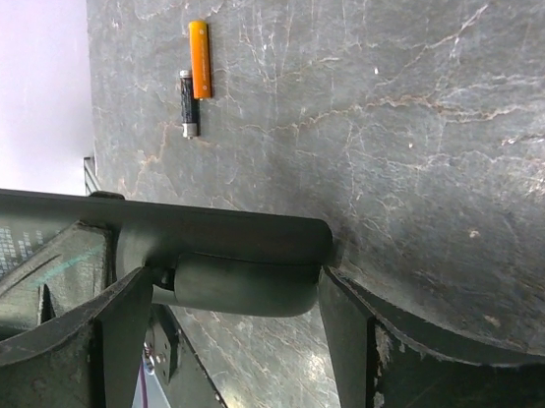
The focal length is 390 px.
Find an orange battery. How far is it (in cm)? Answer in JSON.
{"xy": [198, 28], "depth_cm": 21.9}
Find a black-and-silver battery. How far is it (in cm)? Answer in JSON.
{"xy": [189, 103], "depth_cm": 24.7}
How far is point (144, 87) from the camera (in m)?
0.333
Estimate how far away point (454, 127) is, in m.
0.111
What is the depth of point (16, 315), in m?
0.152
